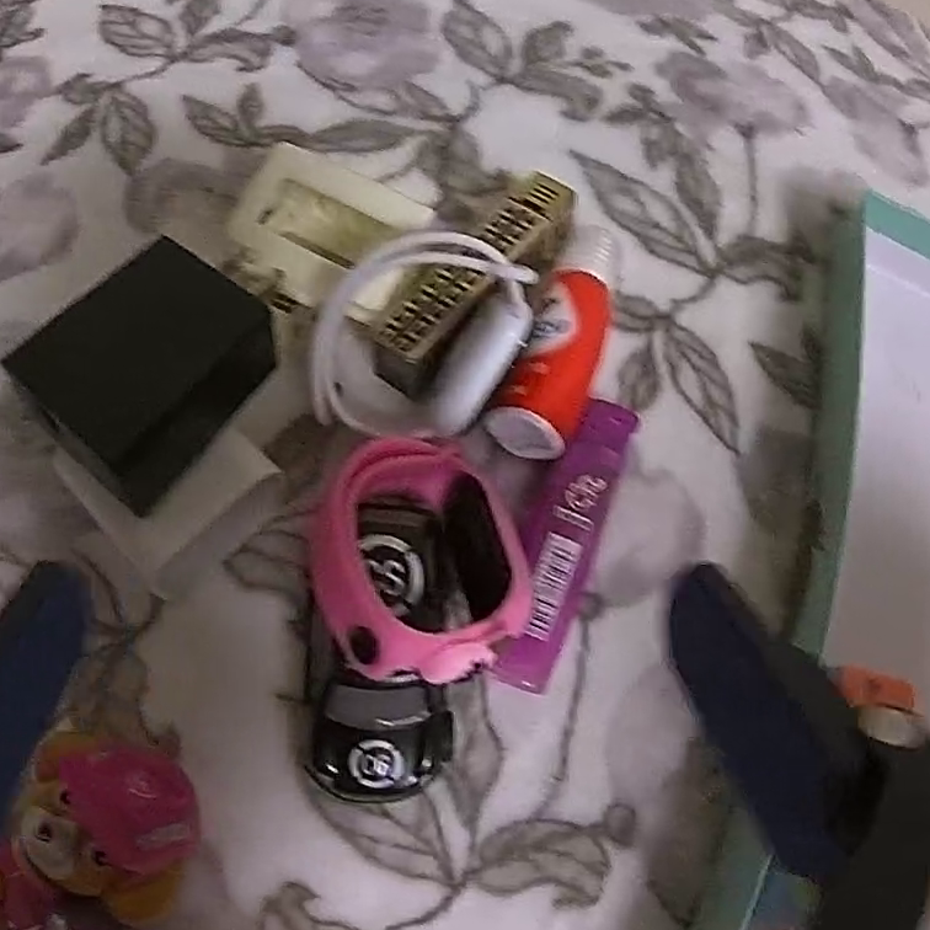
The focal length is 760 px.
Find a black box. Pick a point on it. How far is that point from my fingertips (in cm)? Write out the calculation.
Where the fingertips would meet: at (369, 559), depth ≈ 13.1 cm
Black box: at (147, 364), depth ≈ 15.2 cm
Ahead = object depth - fingertip depth = 15.2 - 13.1 = 2.1 cm
Right of the fingertips ≈ -4.6 cm
Down from the fingertips ≈ -3.4 cm
Total distance = √(ahead² + right² + down²) = √(2.1² + (-4.6)² + (-3.4)²) = 6.1 cm
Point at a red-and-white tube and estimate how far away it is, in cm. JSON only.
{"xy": [554, 354], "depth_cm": 18.9}
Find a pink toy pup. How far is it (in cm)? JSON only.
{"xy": [80, 858], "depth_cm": 12.1}
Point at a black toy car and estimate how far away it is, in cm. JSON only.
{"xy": [380, 727], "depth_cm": 15.1}
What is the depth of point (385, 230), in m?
0.20
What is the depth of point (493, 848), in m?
0.15
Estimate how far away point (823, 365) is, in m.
0.21
